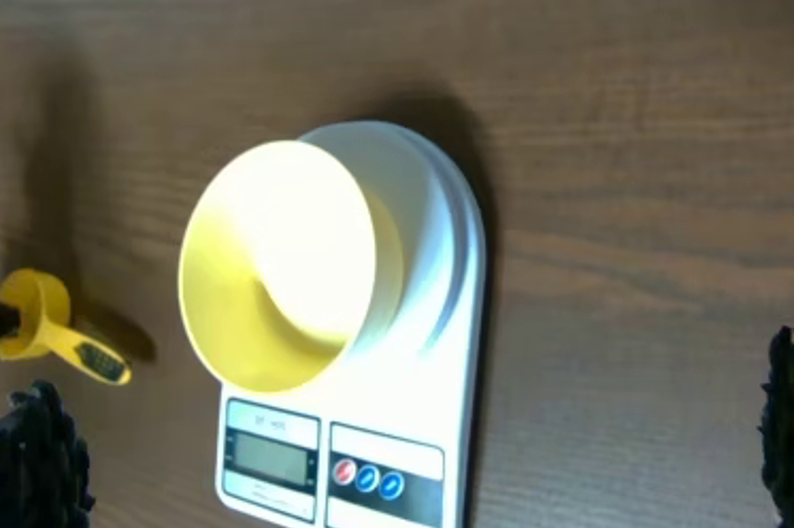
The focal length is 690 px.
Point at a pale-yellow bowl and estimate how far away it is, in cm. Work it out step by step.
Pixel: (288, 265)
Endpoints: (226, 168), (336, 360)
Apparent size = sqrt((336 - 226)^2 + (360 - 168)^2) = 221 px
Physical size ≈ 11.1 cm
Depth = focal length * physical size / apparent size = 690 * 11.1 / 221 = 34.7 cm
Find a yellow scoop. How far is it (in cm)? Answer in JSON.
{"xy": [32, 290], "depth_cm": 49.7}
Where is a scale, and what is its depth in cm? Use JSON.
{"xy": [341, 452], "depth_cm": 35.5}
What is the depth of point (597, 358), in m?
0.321
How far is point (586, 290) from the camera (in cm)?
33.0
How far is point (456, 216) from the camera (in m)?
0.338
